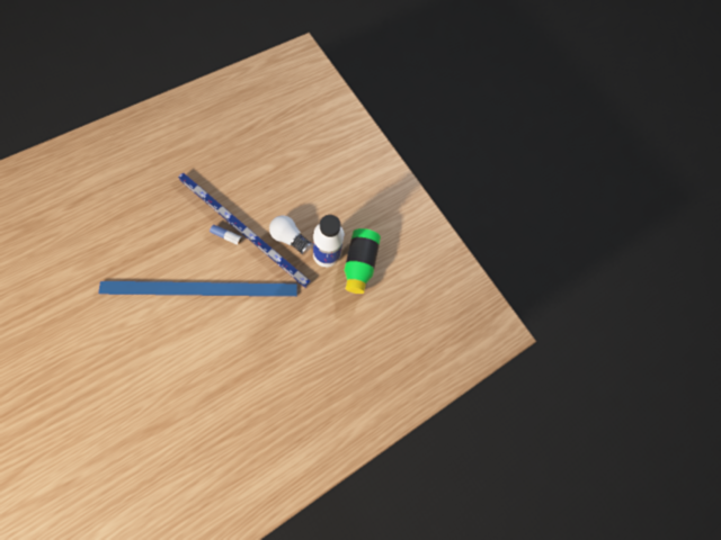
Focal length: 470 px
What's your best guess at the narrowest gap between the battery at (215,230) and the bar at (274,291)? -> 6.4 cm
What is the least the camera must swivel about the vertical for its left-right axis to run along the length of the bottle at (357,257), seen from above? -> 79 degrees
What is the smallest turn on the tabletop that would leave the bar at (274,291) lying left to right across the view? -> 1 degree
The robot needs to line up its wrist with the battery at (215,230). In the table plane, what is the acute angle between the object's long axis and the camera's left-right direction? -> 24 degrees
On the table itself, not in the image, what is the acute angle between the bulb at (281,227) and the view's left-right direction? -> 39 degrees
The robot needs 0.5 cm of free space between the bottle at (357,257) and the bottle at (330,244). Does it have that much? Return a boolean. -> true
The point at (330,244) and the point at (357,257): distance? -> 6.4 cm
